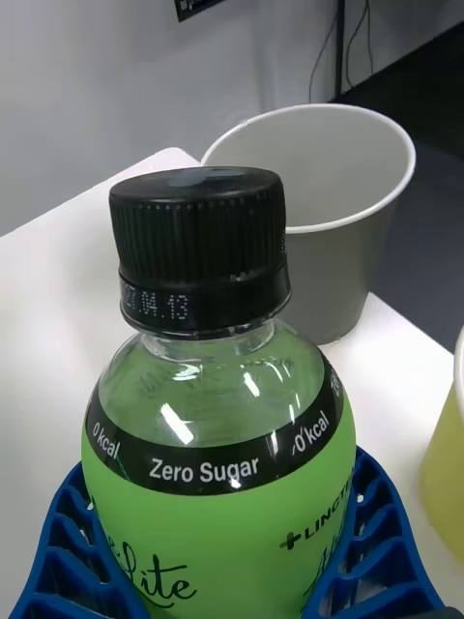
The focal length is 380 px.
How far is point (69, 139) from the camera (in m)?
1.545
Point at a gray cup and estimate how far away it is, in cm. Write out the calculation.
Position in the image: (342, 184)
Opposite edges: (284, 109), (372, 275)
Size in the image = √((372 - 284)² + (275 - 109)²) = 188 px
True size ≈ 21.3 cm
Depth = focal length × true size / size in the image = 380 × 21.3 / 188 = 43.1 cm
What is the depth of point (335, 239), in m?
0.323
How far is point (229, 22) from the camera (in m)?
1.649
